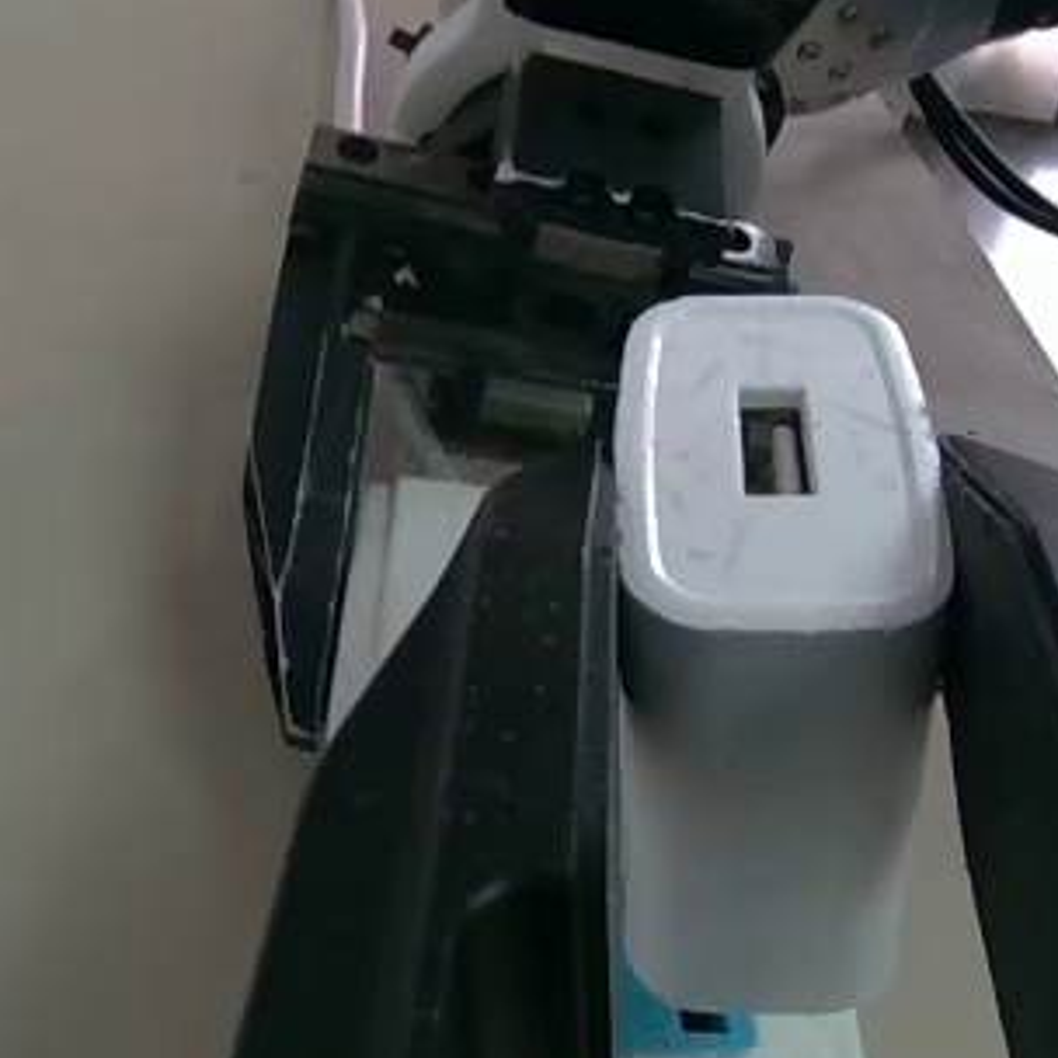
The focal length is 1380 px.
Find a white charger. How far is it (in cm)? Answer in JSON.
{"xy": [774, 642], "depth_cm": 8.5}
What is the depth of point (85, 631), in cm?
19.9
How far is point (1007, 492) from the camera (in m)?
0.087
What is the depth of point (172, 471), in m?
0.227
